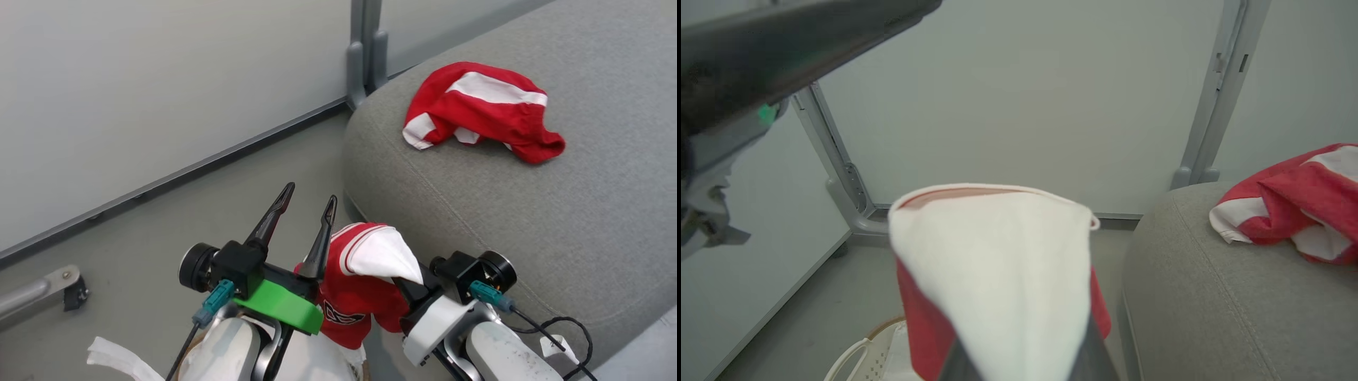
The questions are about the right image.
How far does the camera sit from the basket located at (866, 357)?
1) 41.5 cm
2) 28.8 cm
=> 1)
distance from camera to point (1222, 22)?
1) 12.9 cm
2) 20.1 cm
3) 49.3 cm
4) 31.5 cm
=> 3)
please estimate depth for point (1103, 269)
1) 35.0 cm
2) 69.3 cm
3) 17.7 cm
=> 2)
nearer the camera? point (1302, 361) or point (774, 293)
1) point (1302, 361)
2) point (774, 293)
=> 1)
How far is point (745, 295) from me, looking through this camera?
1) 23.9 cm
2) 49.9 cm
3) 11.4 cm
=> 2)
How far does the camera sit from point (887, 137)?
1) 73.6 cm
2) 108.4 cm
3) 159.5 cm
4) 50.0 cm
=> 1)
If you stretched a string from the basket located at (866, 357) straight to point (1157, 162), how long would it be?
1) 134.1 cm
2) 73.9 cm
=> 2)
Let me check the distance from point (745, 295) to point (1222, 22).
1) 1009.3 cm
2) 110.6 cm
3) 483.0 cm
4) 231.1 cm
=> 2)
